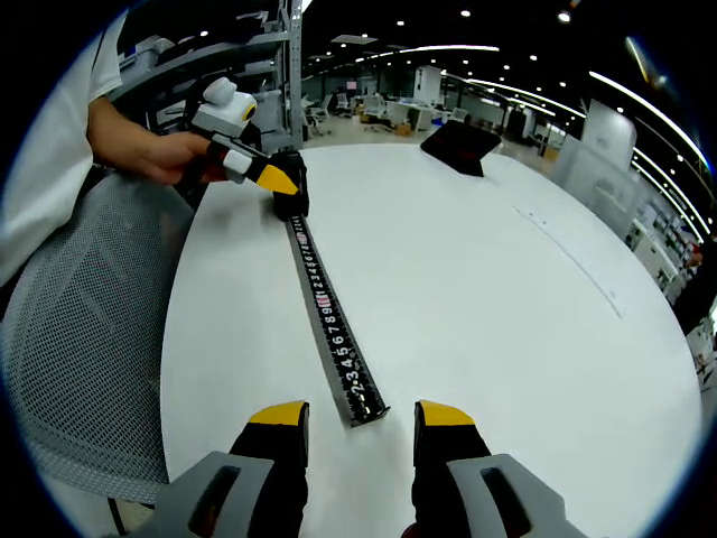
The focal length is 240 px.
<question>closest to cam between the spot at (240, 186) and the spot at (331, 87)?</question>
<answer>the spot at (240, 186)</answer>
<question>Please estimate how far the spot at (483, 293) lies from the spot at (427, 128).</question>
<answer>roughly 489.5 centimetres</answer>
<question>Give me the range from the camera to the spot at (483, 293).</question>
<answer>roughly 22.4 centimetres</answer>
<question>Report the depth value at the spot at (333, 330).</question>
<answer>roughly 17.7 centimetres</answer>
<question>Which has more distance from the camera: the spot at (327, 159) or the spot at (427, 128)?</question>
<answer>the spot at (427, 128)</answer>
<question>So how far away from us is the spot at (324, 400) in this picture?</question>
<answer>roughly 14.9 centimetres</answer>
